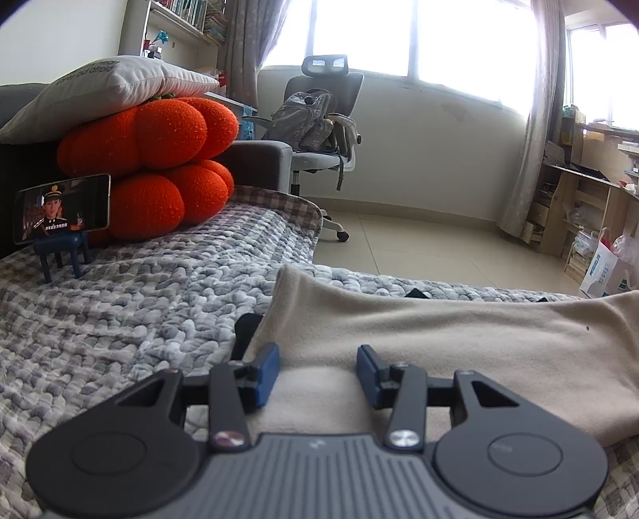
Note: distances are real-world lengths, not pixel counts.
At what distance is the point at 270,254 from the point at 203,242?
10.9 centimetres

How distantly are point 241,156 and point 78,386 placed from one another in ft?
1.950

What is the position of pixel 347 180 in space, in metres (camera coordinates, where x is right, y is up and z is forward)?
(0.226, 0.739, 2.087)

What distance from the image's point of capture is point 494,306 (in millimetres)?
196

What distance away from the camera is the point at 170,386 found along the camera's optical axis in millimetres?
81

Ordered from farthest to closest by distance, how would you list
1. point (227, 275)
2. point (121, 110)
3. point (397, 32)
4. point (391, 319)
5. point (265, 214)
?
point (397, 32) > point (265, 214) > point (121, 110) > point (227, 275) > point (391, 319)

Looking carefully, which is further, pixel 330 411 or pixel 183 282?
pixel 183 282

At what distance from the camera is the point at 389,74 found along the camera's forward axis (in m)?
1.734

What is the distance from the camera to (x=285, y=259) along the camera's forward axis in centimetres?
48.4

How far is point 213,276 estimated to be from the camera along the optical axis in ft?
0.922

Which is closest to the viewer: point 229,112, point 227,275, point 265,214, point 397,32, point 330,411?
point 330,411

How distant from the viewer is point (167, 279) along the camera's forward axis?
29.4 cm

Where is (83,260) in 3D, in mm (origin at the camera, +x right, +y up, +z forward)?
(-341, 31, 338)

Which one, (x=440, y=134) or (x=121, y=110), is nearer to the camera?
(x=121, y=110)

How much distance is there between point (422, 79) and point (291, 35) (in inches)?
40.38

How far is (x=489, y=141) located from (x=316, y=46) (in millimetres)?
1508

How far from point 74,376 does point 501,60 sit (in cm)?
290.3

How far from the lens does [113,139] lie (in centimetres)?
32.6

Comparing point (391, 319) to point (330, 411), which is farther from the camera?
point (391, 319)

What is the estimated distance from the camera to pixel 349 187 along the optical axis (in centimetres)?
211.5

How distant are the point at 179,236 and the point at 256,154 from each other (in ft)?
1.041

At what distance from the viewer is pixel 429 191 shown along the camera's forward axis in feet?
6.847

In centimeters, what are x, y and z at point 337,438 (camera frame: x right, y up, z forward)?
(0.5, -3.5, 6.0)
